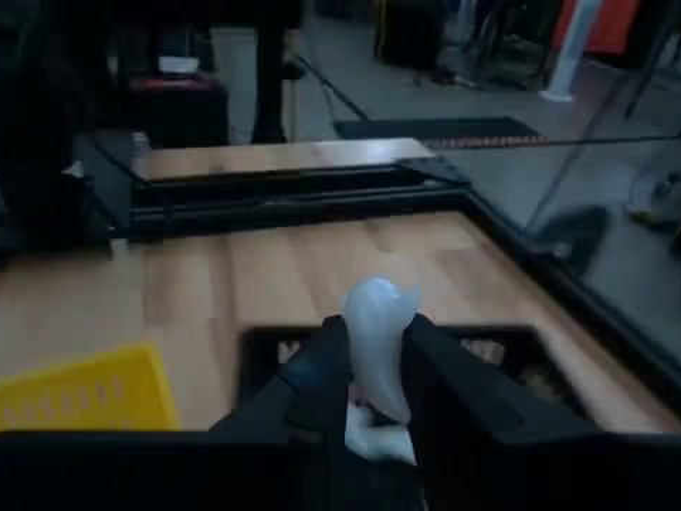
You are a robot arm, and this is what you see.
What's the lateral misalignment of the yellow tray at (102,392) relative to the jaws?
A: right: 4 in
B: left: 4 in
B: left: 4 in
6 in forward along the gripper axis — would that still leave it short of the yellow tray?
A: No
B: Yes
A: No
